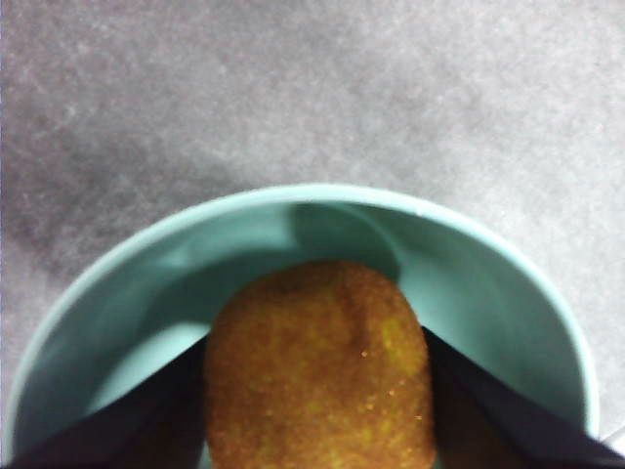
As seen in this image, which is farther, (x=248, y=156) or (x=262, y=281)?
(x=248, y=156)

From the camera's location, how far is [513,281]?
109 mm

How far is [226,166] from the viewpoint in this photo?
5.11 inches

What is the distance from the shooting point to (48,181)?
127 mm

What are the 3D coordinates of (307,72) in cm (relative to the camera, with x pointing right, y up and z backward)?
(-0.4, 4.5, -12.5)

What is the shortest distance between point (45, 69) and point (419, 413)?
127mm

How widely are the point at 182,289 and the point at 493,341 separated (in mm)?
85

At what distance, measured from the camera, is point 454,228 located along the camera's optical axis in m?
0.104

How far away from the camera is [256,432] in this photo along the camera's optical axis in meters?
0.083

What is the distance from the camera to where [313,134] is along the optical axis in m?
0.129

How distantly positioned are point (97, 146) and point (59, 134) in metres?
0.010

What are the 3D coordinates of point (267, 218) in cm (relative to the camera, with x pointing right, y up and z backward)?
(-1.4, 0.4, -11.9)

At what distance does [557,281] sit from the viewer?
150mm

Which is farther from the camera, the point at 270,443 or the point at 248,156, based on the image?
the point at 248,156

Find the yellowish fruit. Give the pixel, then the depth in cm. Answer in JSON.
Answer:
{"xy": [317, 362], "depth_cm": 8.6}

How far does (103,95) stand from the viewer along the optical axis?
122 millimetres

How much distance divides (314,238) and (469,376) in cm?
5.5

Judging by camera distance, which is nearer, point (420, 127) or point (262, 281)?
point (262, 281)
